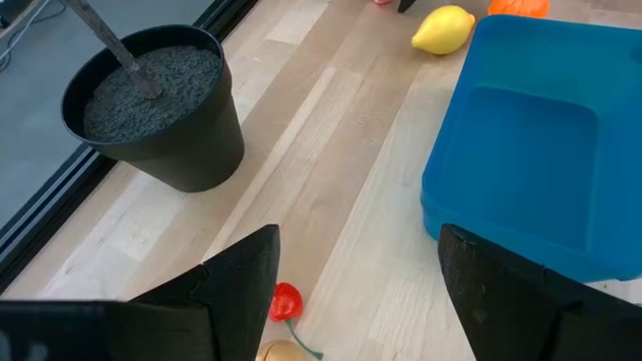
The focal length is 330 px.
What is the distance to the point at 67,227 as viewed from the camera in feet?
0.96

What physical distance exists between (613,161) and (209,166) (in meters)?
0.31

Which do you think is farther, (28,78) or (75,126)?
(28,78)

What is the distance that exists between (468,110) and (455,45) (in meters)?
0.07

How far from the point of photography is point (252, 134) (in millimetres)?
323

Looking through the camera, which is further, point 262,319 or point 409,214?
point 409,214

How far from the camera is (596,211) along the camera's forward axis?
233 mm

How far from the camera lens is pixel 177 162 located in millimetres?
241

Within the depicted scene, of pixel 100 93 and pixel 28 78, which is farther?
pixel 28 78

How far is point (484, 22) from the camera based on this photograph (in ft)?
0.89

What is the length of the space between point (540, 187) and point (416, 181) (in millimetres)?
94

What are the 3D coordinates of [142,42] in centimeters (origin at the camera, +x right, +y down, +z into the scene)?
(-14.5, -11.3, 26.8)

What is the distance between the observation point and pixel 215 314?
6.0cm

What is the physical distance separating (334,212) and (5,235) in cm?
28.9

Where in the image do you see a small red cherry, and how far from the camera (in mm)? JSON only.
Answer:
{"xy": [284, 302], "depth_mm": 218}

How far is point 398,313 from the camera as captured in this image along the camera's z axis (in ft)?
0.73

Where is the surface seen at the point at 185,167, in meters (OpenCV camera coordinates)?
(-0.104, -0.010, 0.252)

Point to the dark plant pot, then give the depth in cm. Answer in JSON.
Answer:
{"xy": [155, 105], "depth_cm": 24.2}

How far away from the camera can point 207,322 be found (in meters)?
0.06
